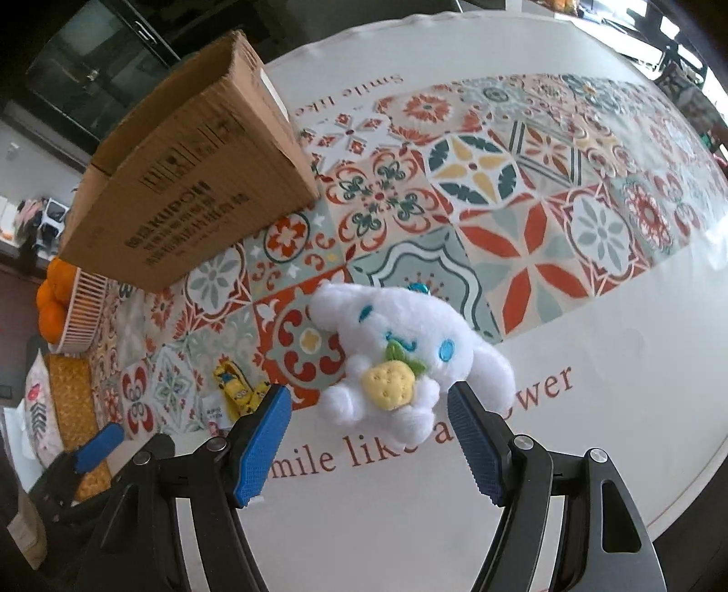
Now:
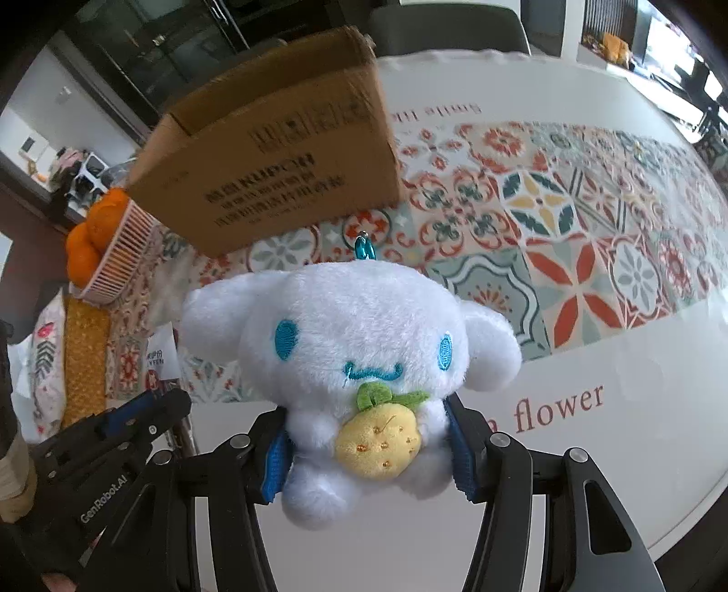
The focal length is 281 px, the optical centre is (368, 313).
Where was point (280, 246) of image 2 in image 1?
[212, 271]
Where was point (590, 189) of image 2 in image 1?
[535, 141]
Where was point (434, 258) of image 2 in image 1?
[356, 255]
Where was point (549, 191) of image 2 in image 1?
[484, 153]
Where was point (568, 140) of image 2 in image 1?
[505, 93]
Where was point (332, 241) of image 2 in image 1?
[256, 256]
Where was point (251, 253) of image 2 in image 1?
[188, 283]
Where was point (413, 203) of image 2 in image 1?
[330, 198]
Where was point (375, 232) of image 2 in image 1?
[295, 238]
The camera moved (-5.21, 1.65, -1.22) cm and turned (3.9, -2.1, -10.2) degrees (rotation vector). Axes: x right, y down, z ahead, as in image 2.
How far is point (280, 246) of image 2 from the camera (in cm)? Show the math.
In image 1: (212, 271)
Lens distortion: too large to triangulate
Estimated depth ≈ 27.9 cm
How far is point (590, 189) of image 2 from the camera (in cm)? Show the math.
In image 1: (535, 141)
Lens distortion: too large to triangulate
Estimated depth ≈ 22.2 cm
